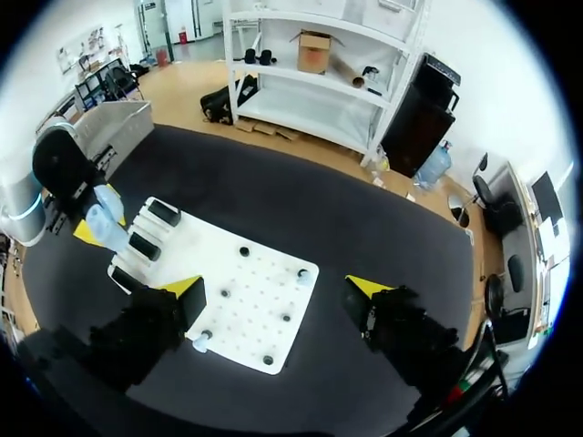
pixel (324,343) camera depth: 20.1 cm
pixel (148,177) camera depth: 30.6 cm
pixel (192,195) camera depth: 29.4 cm
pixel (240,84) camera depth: 129.4 cm
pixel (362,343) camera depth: 20.0 cm
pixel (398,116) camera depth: 117.8 cm
